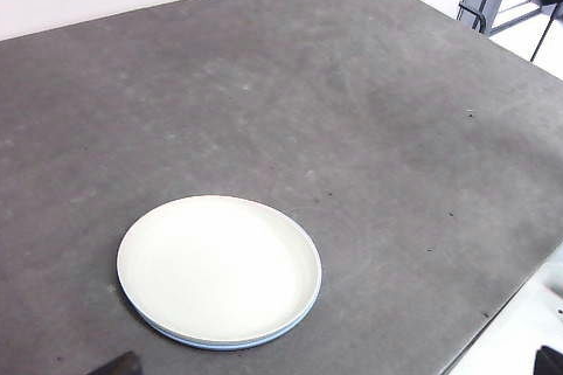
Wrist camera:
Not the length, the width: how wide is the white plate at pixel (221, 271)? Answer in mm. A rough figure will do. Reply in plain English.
The width across the white plate at pixel (221, 271) works out to 206 millimetres.
